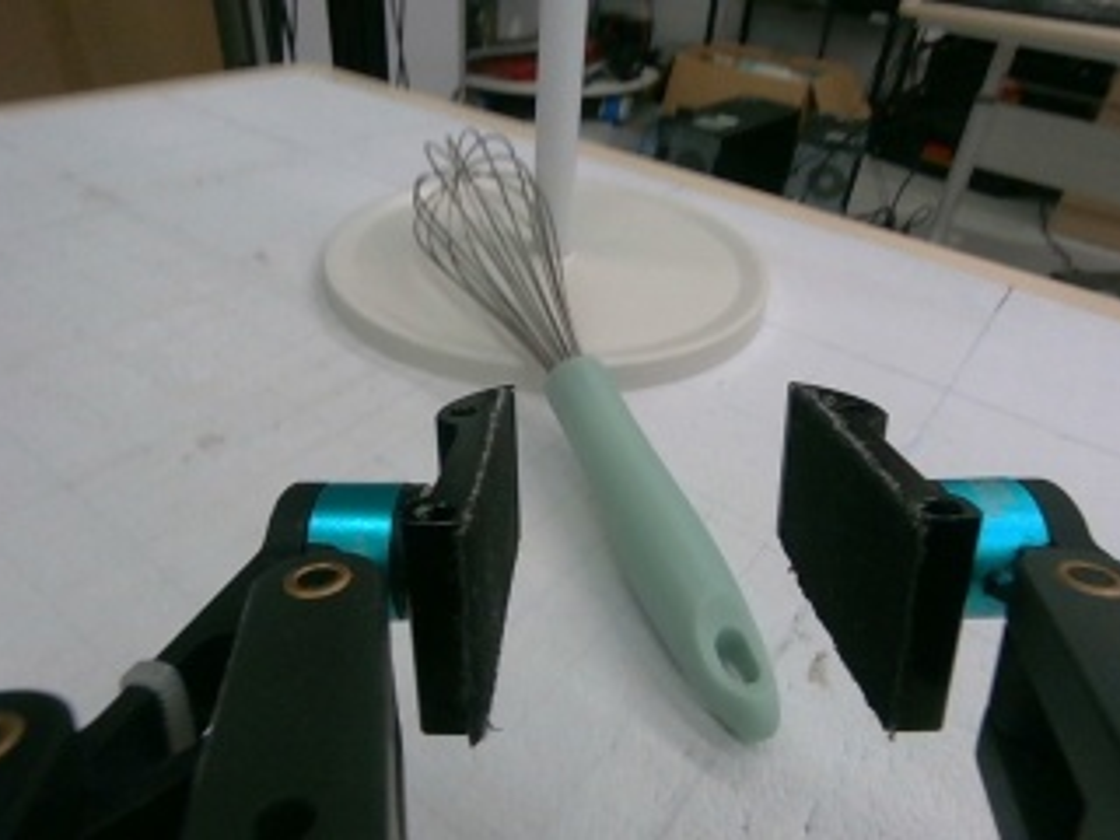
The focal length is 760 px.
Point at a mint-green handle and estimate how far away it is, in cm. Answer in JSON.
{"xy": [673, 568], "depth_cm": 19.3}
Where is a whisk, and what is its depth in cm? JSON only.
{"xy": [484, 218], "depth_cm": 39.1}
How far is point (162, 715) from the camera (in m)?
0.061
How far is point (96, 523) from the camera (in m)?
0.220
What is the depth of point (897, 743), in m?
0.181
